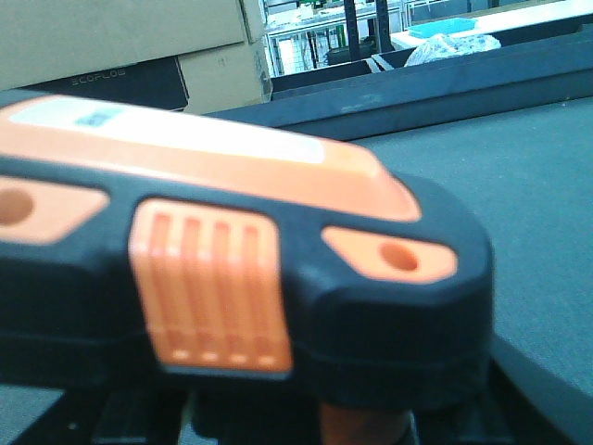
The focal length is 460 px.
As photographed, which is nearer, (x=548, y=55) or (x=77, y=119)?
(x=77, y=119)

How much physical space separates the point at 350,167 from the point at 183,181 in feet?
0.09

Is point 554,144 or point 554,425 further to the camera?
point 554,144

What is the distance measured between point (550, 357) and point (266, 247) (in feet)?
0.84

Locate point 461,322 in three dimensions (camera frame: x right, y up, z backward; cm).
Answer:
(2.2, -1.5, -6.3)

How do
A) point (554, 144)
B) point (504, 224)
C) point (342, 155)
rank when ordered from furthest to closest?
point (554, 144)
point (504, 224)
point (342, 155)

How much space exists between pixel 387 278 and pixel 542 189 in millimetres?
436

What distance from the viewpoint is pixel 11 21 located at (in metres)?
0.65

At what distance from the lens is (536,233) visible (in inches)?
14.69

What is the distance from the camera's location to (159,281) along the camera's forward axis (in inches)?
2.40

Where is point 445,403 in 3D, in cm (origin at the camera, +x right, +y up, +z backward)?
(2.2, -2.9, -6.9)

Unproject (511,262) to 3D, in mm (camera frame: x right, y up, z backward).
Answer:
(157, -40, -344)

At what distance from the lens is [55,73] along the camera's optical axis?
2.240ft

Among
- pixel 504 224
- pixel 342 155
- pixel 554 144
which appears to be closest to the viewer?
pixel 342 155

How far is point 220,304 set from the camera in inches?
2.49

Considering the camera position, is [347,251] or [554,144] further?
[554,144]

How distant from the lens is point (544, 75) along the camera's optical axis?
65.1cm

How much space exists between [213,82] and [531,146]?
0.45 meters

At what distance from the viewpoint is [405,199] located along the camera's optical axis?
0.08 metres

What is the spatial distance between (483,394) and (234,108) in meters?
0.64

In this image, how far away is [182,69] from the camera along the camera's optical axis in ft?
2.28

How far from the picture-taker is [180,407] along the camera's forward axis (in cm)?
9.0

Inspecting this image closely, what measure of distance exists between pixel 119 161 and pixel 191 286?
0.02 m
